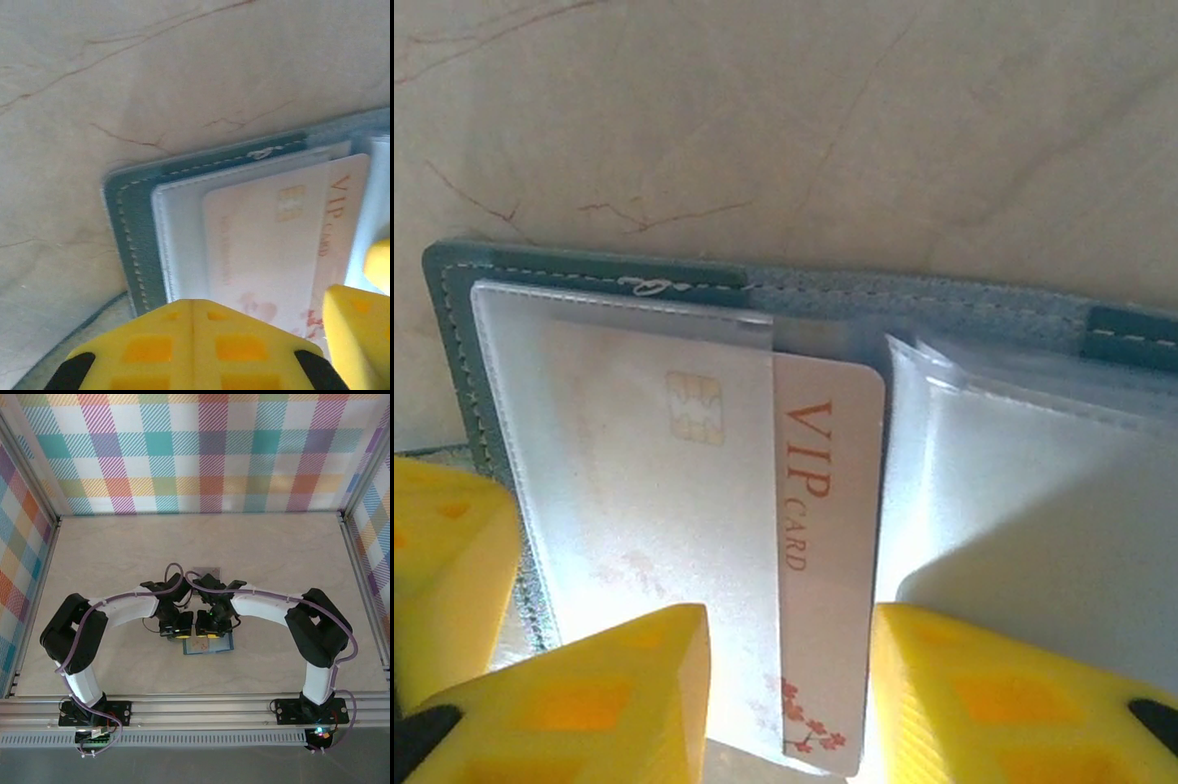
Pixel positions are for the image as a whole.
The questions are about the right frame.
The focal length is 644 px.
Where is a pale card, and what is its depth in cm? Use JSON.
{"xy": [828, 539], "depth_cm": 9.5}
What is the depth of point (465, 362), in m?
0.11
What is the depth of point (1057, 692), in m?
0.07
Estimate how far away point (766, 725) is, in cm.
12.0
